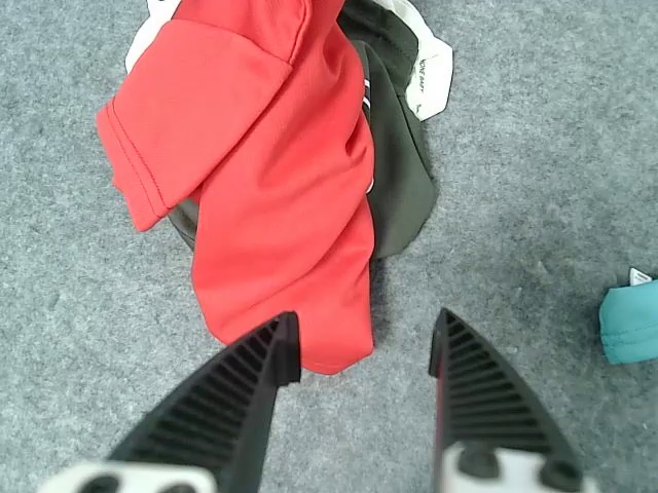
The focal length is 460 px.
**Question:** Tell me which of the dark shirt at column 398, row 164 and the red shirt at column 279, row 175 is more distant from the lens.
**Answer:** The dark shirt.

